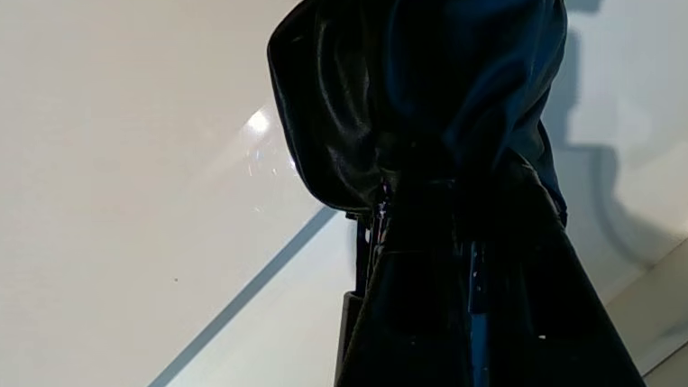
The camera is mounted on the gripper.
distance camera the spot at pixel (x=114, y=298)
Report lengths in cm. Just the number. 27.5
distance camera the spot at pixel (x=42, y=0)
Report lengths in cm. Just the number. 25.0
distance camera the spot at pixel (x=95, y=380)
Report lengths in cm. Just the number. 28.8
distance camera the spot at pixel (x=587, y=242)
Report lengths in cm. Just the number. 34.4
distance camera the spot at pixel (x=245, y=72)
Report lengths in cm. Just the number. 23.8
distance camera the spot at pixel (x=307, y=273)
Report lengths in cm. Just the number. 38.8
